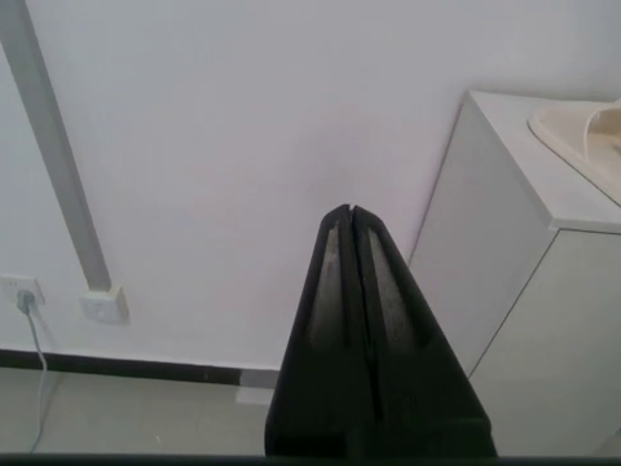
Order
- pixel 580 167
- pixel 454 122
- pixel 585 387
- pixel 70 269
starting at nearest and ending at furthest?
pixel 580 167
pixel 585 387
pixel 454 122
pixel 70 269

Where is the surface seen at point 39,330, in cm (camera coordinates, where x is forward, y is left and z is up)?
(82.9, 52.8, -19.0)

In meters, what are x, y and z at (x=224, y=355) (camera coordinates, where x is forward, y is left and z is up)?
(0.857, 0.174, -0.247)

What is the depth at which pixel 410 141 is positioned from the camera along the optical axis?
544 millimetres

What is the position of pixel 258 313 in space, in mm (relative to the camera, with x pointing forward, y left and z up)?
(770, 95, -146)

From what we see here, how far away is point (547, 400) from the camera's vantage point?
0.449 metres

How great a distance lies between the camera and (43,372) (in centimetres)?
89.6

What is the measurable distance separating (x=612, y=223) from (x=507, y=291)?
98 mm

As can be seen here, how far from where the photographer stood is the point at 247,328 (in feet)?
2.622

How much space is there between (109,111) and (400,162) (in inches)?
14.75

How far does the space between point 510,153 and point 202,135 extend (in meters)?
0.364

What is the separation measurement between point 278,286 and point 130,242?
0.247 metres

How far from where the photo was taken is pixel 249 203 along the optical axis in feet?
2.015

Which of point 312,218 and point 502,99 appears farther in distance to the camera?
point 312,218

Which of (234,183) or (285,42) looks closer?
(285,42)

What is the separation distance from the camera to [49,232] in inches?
26.15

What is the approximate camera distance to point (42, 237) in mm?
674

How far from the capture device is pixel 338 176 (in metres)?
0.580

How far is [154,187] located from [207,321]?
299 mm

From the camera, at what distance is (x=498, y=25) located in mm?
457

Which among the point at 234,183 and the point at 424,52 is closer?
the point at 424,52

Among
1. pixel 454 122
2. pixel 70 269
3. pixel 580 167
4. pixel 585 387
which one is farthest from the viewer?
pixel 70 269

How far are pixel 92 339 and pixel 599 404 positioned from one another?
84.0cm
